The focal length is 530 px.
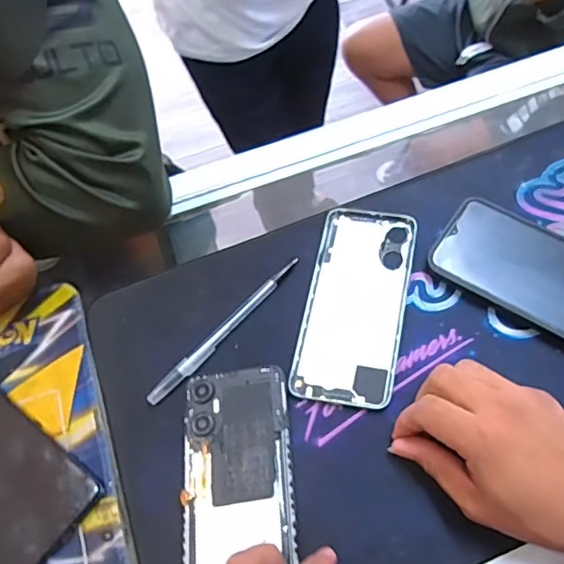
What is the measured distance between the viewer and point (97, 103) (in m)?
0.413

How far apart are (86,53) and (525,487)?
40.7cm

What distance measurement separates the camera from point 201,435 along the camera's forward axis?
382mm

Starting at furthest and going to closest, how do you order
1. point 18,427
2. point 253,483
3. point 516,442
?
1. point 18,427
2. point 253,483
3. point 516,442

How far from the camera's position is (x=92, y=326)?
0.451 metres

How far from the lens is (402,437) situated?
343mm

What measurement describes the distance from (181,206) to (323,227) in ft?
0.465

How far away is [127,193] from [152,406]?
16.5cm

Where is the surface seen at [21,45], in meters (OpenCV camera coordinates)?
(-0.185, -0.170, 0.426)

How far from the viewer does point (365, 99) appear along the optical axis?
183.6 centimetres

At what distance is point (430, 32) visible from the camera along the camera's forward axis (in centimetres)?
129.7

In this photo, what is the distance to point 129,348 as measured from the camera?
435 millimetres

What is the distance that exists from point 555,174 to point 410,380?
0.230 m

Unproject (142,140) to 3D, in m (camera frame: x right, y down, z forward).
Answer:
(-0.103, -0.106, 0.429)

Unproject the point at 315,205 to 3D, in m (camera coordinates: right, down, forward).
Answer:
(0.117, -0.243, 1.726)

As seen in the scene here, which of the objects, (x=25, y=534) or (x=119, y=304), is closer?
(x=25, y=534)

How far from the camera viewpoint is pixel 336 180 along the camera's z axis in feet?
5.533

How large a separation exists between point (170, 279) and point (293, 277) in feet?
0.337

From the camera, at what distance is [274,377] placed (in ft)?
1.299

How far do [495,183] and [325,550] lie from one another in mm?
327

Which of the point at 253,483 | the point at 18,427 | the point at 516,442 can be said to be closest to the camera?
the point at 516,442

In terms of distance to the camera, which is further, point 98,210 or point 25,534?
point 98,210

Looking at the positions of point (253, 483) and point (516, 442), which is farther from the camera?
point (253, 483)
